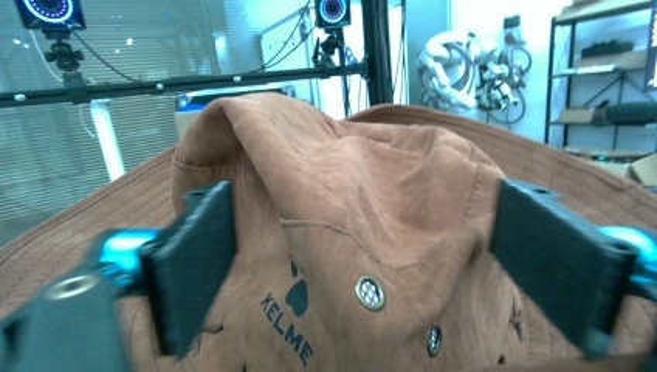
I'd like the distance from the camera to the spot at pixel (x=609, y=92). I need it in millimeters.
The spot at pixel (x=609, y=92) sits about 2738 mm away.
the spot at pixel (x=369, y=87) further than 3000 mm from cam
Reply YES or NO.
NO
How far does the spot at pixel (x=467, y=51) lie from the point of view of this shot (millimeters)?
Maybe 2858 mm.
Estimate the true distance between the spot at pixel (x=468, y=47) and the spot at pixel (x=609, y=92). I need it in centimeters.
Roughly 118.8 cm.
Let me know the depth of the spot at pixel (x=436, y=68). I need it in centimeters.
Somewhere near 272.5 cm.
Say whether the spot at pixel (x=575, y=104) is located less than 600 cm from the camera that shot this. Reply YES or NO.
YES
